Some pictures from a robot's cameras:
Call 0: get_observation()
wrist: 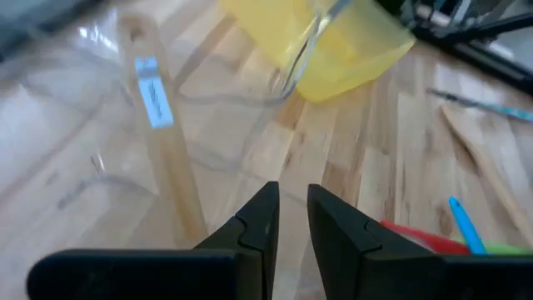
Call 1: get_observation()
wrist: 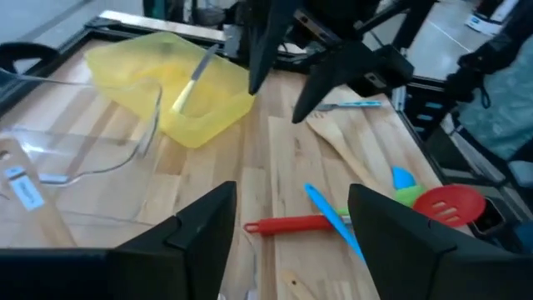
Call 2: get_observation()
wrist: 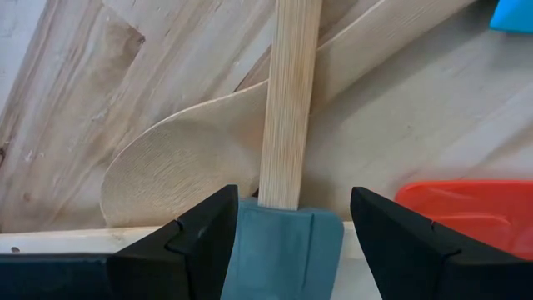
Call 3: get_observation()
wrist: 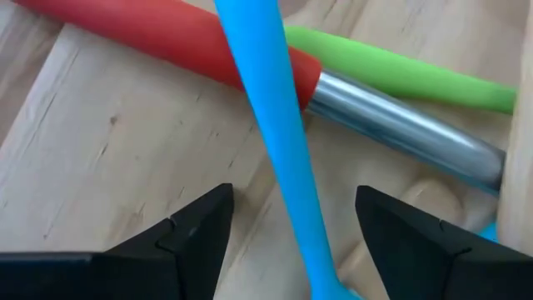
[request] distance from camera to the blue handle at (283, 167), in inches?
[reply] around 3.3 in
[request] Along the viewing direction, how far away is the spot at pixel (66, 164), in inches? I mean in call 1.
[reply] around 14.4 in
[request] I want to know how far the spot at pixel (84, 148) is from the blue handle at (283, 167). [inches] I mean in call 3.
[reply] around 2.9 in
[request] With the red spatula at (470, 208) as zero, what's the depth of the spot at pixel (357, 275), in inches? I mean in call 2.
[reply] around 1.3 in
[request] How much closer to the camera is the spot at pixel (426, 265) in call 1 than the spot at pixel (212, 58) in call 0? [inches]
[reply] 10.8 in
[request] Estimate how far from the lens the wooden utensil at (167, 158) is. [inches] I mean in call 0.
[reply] around 6.1 in
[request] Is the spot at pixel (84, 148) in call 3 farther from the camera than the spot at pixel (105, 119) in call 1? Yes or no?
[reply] no
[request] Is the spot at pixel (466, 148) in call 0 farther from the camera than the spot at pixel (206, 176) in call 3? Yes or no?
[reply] yes
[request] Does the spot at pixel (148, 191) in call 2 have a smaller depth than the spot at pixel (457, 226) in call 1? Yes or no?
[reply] yes
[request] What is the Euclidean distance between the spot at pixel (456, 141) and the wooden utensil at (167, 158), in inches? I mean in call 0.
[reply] around 16.7 in
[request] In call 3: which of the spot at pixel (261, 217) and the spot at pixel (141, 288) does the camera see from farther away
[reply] the spot at pixel (261, 217)
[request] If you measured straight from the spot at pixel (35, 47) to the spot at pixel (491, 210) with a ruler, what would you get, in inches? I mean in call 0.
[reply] around 21.7 in
